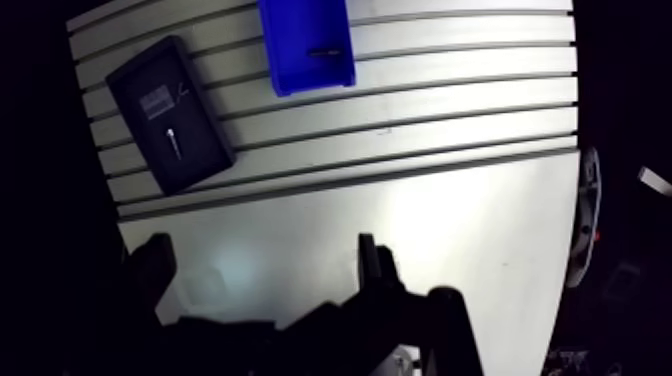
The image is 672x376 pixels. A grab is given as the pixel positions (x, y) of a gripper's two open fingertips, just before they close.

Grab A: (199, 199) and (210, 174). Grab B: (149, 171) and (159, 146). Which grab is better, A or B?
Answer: B

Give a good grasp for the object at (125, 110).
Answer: [[129, 49], [141, 83]]

